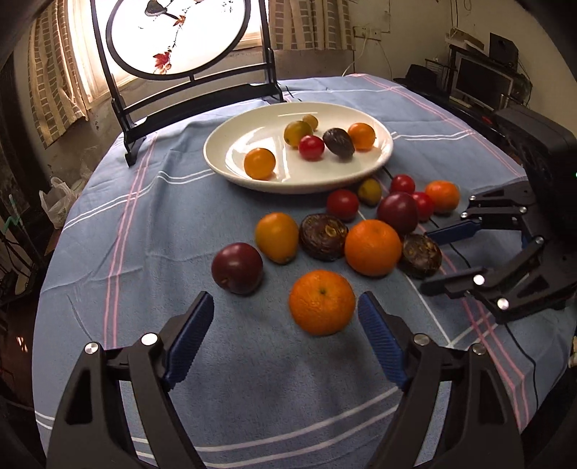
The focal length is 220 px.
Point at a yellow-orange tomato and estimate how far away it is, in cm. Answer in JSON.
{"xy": [277, 237], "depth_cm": 16.9}
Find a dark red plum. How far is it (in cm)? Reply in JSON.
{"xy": [237, 268], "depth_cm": 15.0}
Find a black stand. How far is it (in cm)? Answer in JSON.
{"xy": [195, 97], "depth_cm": 37.9}
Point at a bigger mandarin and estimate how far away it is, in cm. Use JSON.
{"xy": [372, 247], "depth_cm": 14.8}
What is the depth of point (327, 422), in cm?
10.0
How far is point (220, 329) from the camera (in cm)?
14.9
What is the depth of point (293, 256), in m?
0.177
